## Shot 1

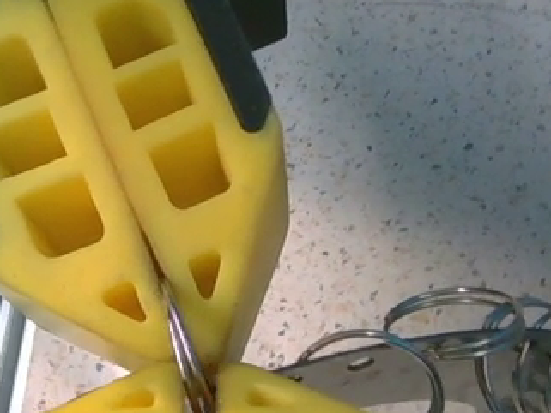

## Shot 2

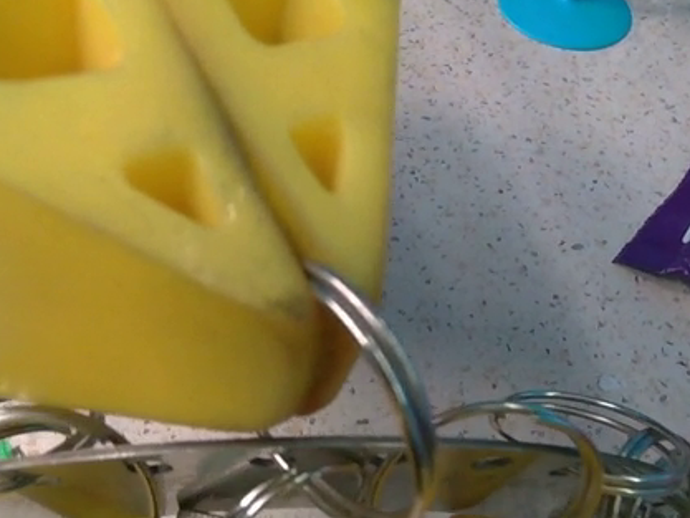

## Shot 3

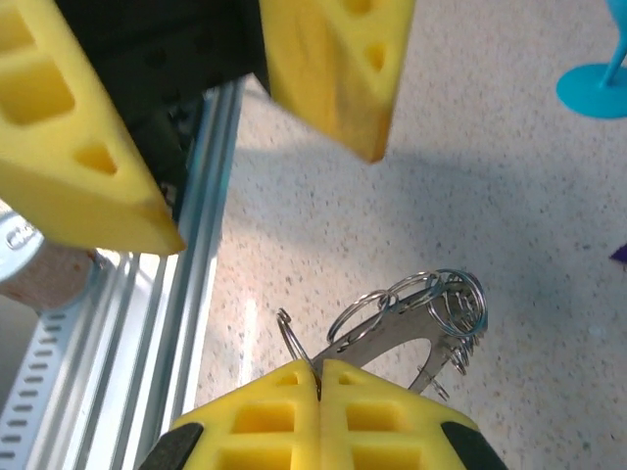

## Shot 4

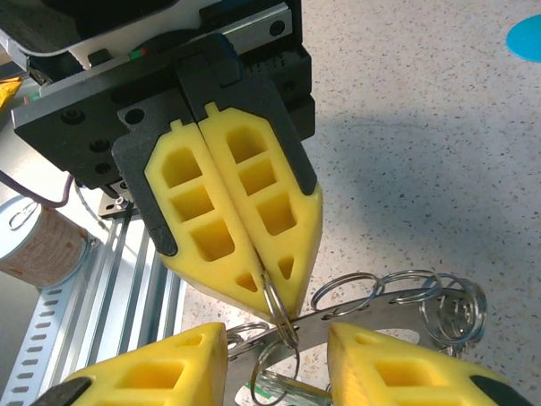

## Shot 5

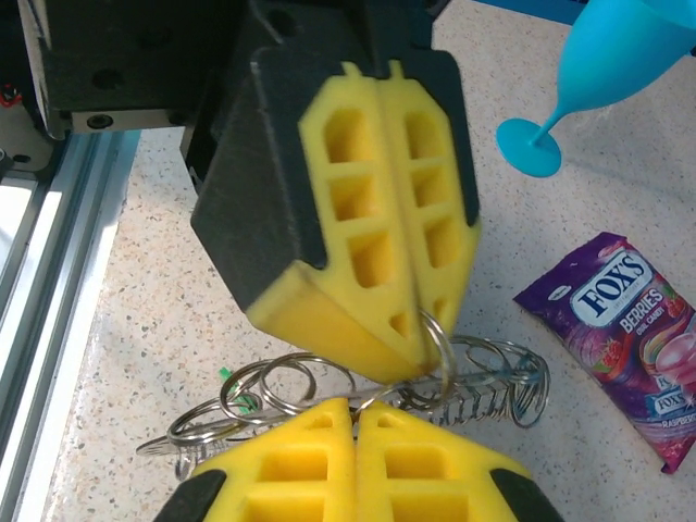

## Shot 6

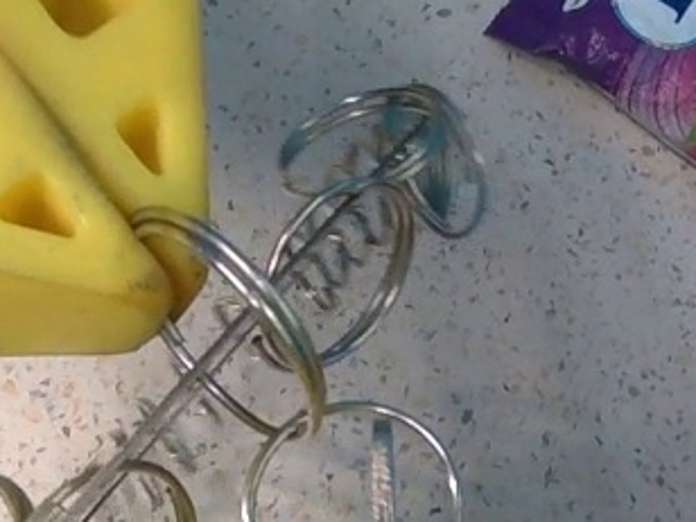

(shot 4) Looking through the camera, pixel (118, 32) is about 0.112 m away.
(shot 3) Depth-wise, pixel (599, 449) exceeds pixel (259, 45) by 0.102 m.
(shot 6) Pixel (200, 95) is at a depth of 0.082 m.
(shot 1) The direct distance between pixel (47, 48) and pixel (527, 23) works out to 0.268 m.
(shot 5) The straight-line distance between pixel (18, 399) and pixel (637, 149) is 0.609 m.
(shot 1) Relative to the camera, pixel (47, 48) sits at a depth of 0.097 m.
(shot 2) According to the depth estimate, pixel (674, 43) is 0.378 m from the camera.
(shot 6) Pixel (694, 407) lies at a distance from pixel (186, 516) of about 0.166 m.
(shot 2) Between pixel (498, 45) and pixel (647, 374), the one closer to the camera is pixel (647, 374).
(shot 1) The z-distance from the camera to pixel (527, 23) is 0.312 m.
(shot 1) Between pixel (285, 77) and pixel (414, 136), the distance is 0.072 m.
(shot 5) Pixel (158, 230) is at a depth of 0.303 m.
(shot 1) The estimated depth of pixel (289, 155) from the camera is 0.306 m.
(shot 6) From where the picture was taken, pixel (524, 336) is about 0.275 m away.
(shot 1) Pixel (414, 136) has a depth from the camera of 0.296 m.
